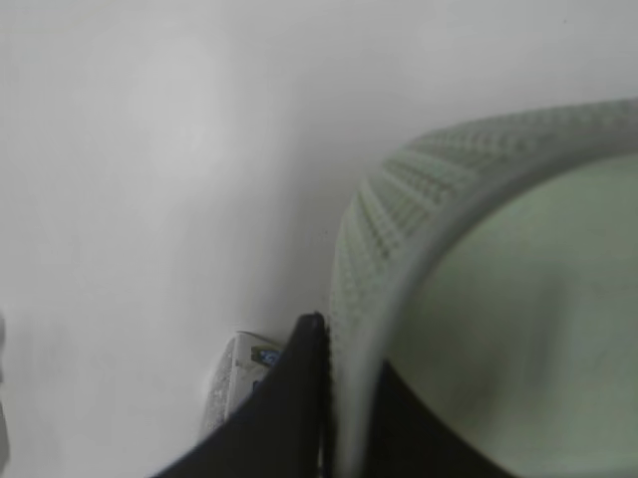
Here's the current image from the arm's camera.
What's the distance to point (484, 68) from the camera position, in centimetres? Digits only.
23
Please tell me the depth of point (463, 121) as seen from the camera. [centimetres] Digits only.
24
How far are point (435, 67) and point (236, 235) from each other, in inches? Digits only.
5
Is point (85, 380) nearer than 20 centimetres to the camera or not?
no
